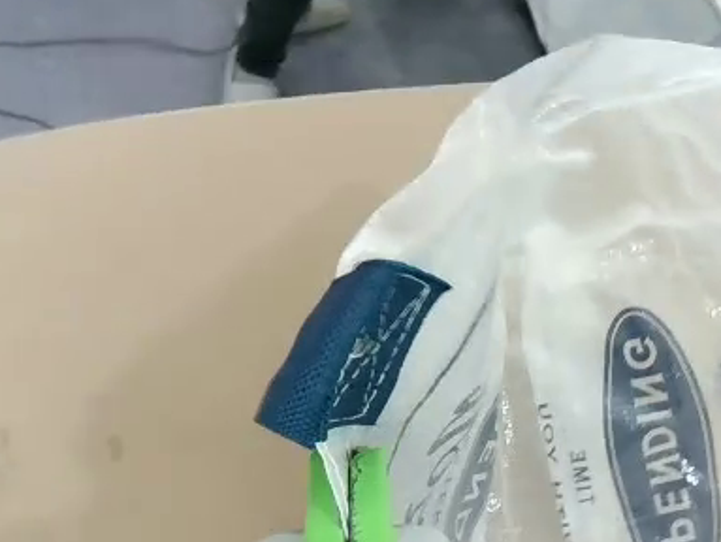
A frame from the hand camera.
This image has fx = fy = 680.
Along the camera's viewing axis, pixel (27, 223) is 13.9 in out.
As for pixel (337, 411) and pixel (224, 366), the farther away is pixel (224, 366).
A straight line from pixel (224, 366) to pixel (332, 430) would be 9.4 in long.
